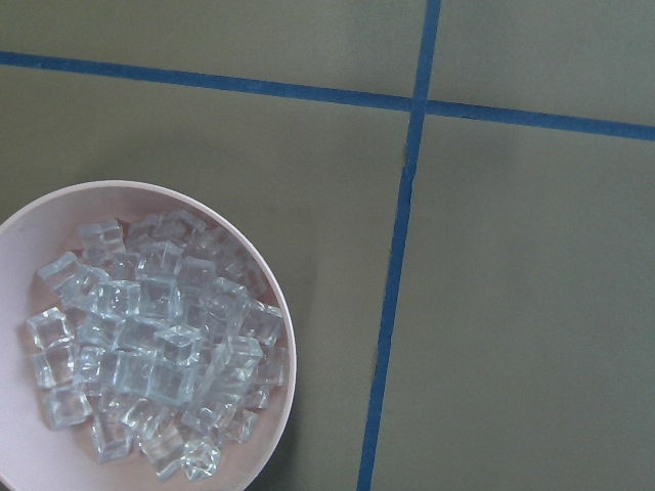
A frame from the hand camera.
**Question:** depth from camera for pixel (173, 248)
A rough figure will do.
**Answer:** 304 mm

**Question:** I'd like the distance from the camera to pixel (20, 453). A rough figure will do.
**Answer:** 295 mm

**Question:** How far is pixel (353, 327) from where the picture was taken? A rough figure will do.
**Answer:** 351 mm

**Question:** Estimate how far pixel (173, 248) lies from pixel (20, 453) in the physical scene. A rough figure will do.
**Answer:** 160 mm

